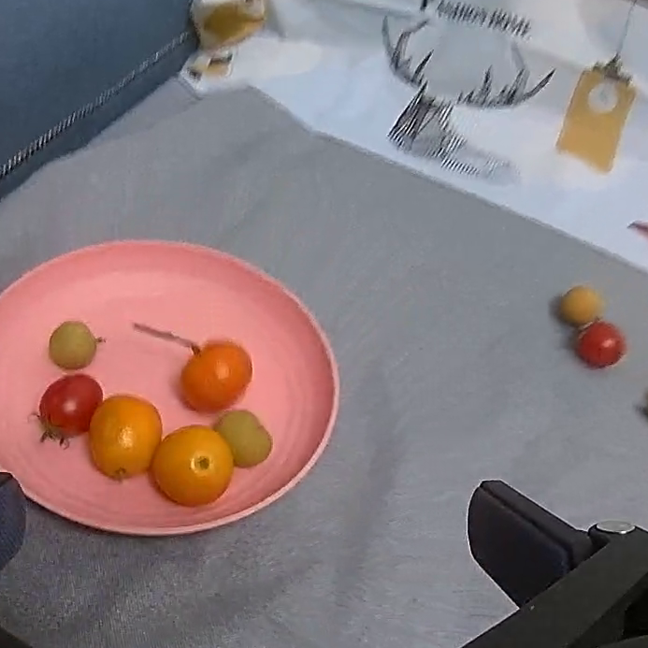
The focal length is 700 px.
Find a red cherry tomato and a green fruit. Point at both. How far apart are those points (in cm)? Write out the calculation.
Red cherry tomato: at (64, 411), depth ≈ 33.6 cm
Green fruit: at (241, 428), depth ≈ 34.4 cm
Offset in the image plane ≈ 8.8 cm
Depth offset = 34.4 - 33.6 = 0.8 cm
Total distance = √(offset in the image plane² + depth offset²) = √(8.8² + 0.8²) = 8.8 cm
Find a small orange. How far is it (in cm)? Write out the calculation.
Position in the image: (194, 458)
Opposite edges: (165, 495), (222, 437)
Apparent size = √((222 - 165)² + (495 - 437)²) = 81 px
True size ≈ 3.8 cm
Distance from the camera = focal length × true size / apparent size = 700 × 3.8 / 81 = 32.8 cm
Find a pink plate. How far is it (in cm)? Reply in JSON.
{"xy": [199, 294], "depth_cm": 42.8}
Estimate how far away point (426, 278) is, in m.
0.482
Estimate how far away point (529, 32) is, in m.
0.608
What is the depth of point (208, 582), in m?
0.308
